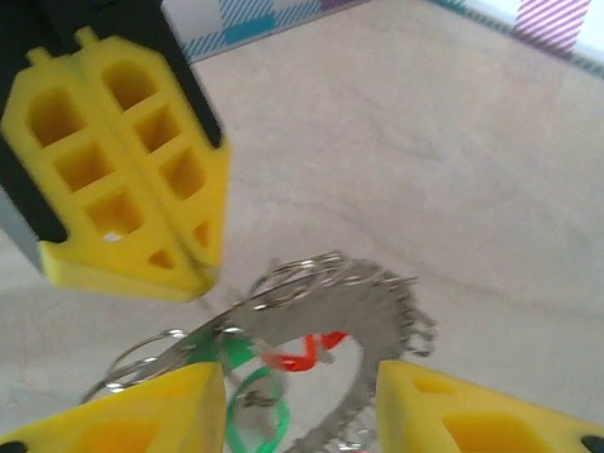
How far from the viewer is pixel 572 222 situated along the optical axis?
409mm

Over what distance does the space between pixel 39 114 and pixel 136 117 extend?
0.019m

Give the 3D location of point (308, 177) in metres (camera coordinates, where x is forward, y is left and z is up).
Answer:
(0.463, -0.006, 0.046)

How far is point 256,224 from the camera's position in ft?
1.397

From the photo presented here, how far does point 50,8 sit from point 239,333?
0.090 metres

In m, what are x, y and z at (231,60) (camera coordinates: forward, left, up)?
(0.622, 0.091, 0.213)

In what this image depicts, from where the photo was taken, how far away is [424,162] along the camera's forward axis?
469 mm

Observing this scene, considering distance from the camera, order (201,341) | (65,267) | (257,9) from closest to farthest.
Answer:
(65,267), (201,341), (257,9)

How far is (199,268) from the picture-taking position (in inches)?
4.71

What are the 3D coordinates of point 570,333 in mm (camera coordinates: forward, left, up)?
(342, -181, -72)

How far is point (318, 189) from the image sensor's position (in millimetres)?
451

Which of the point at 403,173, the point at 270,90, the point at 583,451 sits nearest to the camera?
the point at 583,451

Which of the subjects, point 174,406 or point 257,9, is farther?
point 257,9

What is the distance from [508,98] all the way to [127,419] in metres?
0.549

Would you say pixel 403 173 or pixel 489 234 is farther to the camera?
pixel 403 173

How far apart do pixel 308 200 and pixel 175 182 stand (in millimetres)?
322

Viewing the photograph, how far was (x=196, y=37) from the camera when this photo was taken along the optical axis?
0.702m

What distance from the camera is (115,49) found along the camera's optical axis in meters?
0.106

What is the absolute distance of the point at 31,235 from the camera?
9.9 cm

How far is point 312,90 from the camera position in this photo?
0.565m

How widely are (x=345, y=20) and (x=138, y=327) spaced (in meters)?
0.513

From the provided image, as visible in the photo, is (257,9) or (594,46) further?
(257,9)

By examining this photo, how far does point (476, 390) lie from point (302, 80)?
541 millimetres
